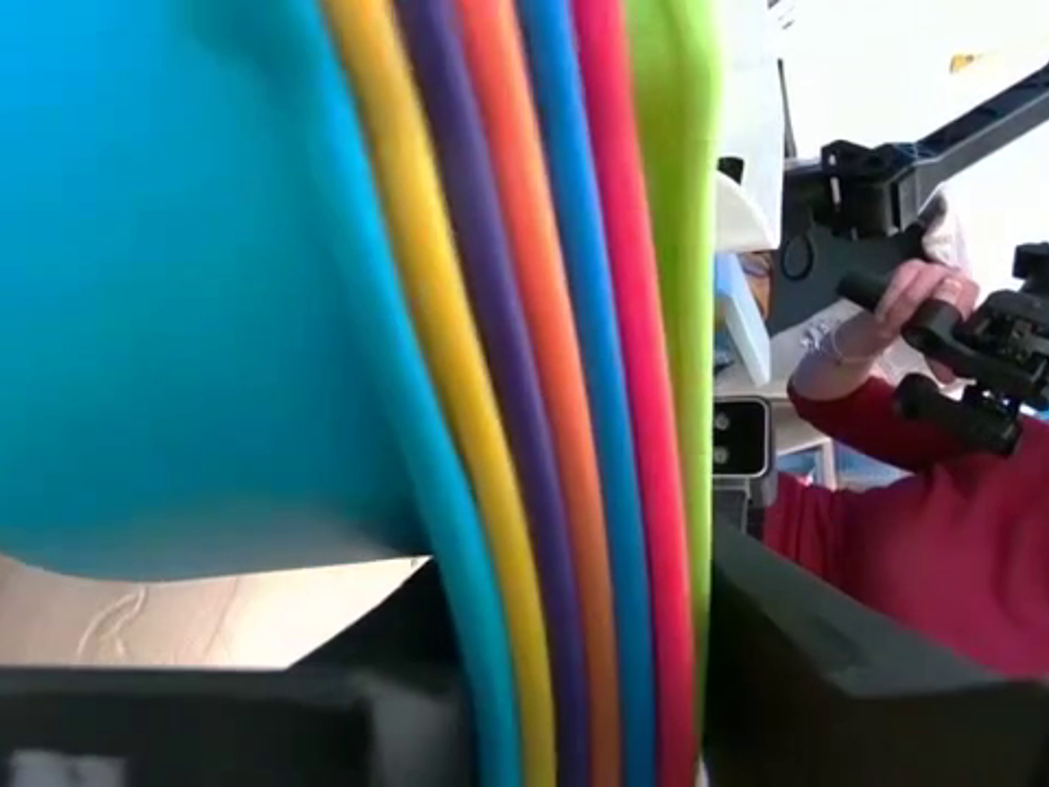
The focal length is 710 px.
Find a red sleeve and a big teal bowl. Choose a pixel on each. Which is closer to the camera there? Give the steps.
Red sleeve: at (857, 418), depth ≈ 69.7 cm
Big teal bowl: at (95, 381), depth ≈ 6.5 cm
Depths: 6.5 < 69.7
Answer: big teal bowl
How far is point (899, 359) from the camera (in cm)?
64.8
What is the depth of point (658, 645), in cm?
6.9
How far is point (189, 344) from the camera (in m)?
0.063
